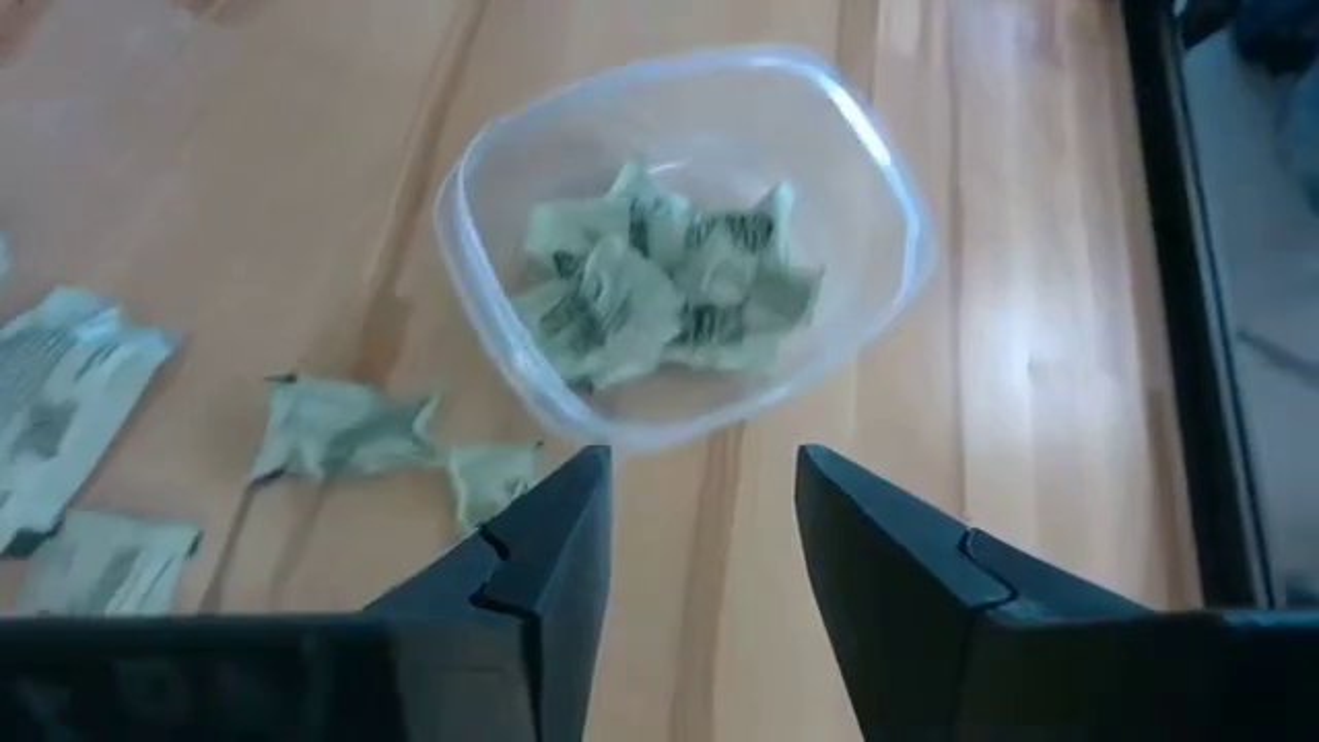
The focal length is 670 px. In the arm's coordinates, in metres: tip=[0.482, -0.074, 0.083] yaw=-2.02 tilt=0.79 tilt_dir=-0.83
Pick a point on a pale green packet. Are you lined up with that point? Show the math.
Pale green packet: pixel (79, 359)
Where the gripper would land, going straight down: (579, 542)
Error right in the image ~ -0.119 m
Error up in the image ~ 0.033 m
Image right, in the arm's axes = (cos(yaw), sin(yaw)) = (cos(-2.02), sin(-2.02)) = (-0.434, -0.901)
Image up, in the arm's axes = (-sin(yaw), cos(yaw)) = (0.901, -0.434)
Move = error right * image right + error up * image up = -0.119 * (-0.434, -0.901) + 0.033 * (0.901, -0.434) = (0.081, 0.093) m
Target = tip + move = (0.482, -0.074) + (0.081, 0.093) = (0.563, 0.019) m
Length of the move = sqrt(0.081**2 + 0.093**2) = 0.123 m
Lined up (within 0.02 m)? 0.123 >= 0.02, so no
